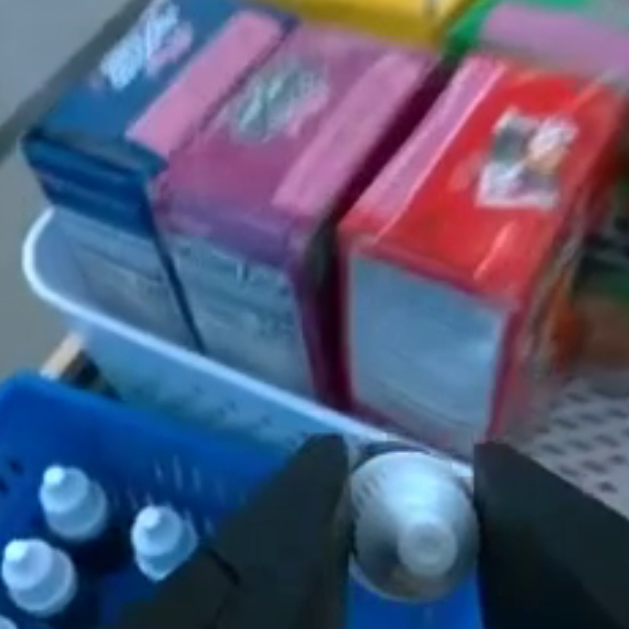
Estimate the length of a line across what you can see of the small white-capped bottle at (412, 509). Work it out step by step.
Physical span ≈ 1.6 cm
Opposite edges: (412, 450), (412, 600)
Span in pixels = 600 − 450 = 150 px
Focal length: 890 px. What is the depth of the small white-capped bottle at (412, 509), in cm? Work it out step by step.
Depth = focal length × physical span / span in pixels = 890 × 1.6 / 150 = 9.5 cm
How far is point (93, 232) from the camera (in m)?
0.225
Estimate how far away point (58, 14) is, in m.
2.010
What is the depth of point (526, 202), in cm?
18.2
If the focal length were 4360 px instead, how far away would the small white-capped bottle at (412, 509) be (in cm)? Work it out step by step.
Depth = focal length × physical span / span in pixels = 4360 × 1.6 / 150 = 46.5 cm
